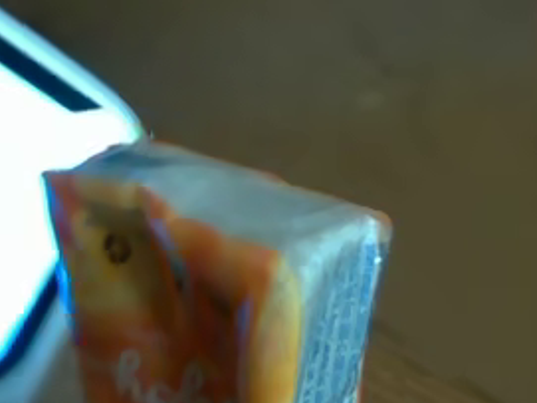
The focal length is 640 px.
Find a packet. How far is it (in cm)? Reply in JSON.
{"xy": [222, 272], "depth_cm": 9.3}
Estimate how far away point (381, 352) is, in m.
0.361
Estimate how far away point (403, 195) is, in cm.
28.0
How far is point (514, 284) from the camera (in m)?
0.315
